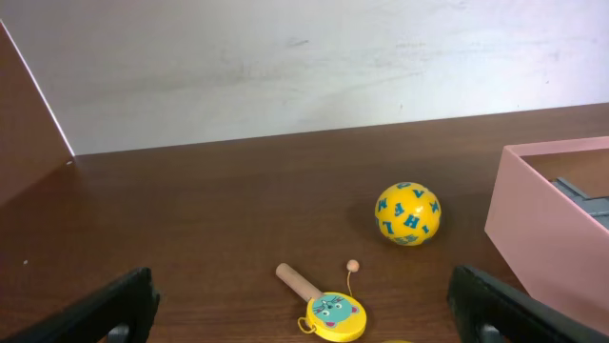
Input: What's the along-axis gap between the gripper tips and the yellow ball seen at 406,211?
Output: About 19.4 cm
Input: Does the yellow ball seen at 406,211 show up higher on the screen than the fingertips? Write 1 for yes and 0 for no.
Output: 1
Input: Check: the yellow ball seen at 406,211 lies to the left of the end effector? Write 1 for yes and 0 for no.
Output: 0
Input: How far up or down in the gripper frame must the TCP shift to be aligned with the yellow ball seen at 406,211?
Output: Down: 10.1 cm
